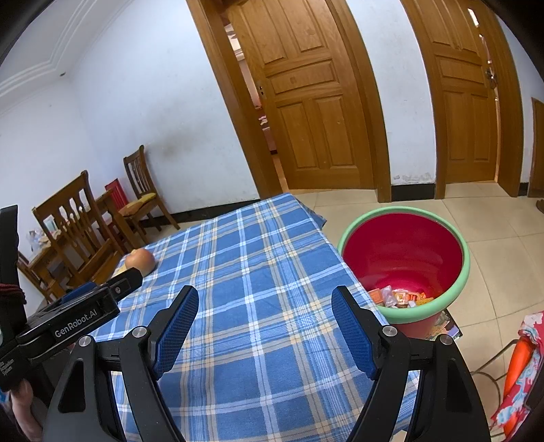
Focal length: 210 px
3D dist pixel (218, 221) to pixel (195, 328): 1.1 ft
depth to pixel (179, 235): 1.8 ft
distance camera to pixel (329, 207): 5.0 ft
pixel (218, 221)-pixel (172, 111) closer to camera: pixel (218, 221)
